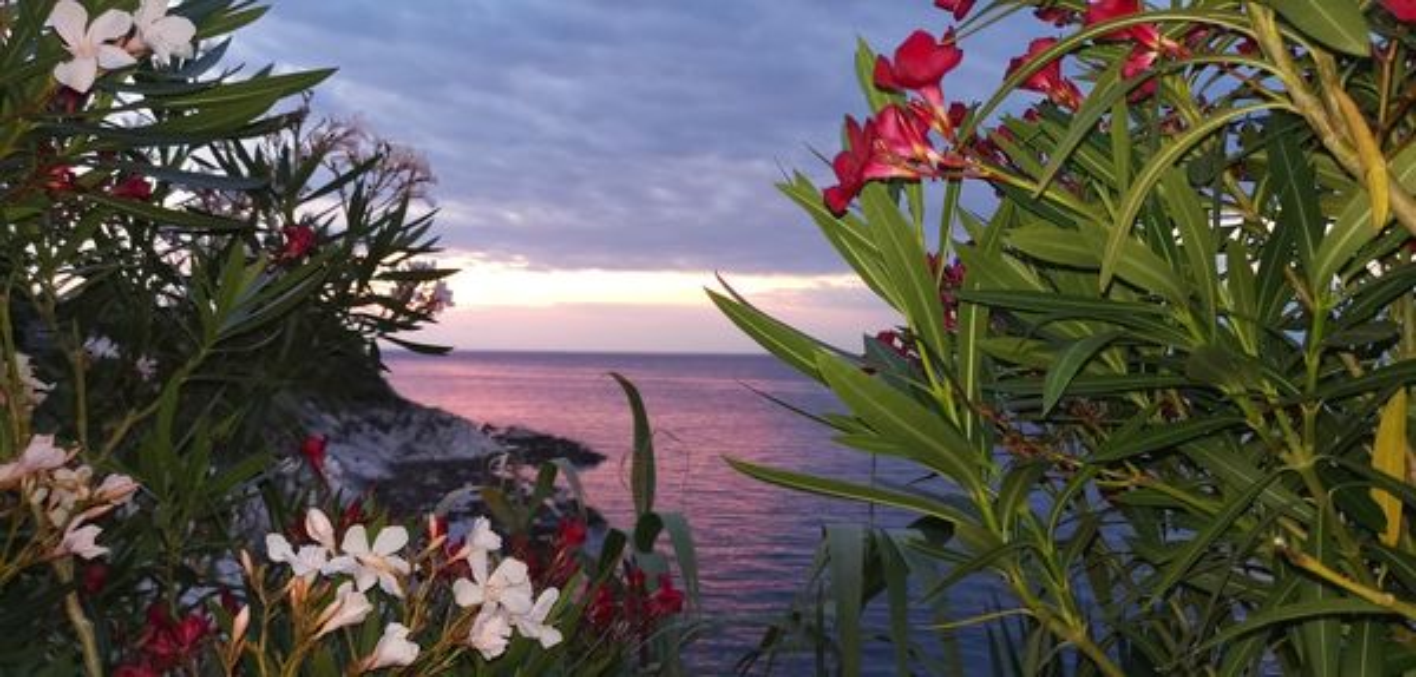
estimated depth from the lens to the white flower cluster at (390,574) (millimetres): 978
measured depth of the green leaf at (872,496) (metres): 0.98
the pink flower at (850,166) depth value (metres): 0.95
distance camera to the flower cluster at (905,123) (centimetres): 93
